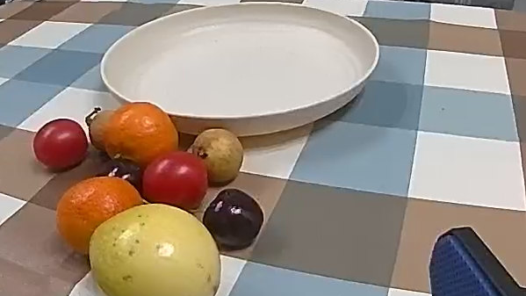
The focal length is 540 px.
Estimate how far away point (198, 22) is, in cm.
46.5
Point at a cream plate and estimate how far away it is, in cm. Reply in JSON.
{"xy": [248, 68], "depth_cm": 40.7}
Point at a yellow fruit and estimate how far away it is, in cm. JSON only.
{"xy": [155, 263], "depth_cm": 18.3}
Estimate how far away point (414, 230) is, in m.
0.24
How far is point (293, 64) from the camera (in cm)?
40.6
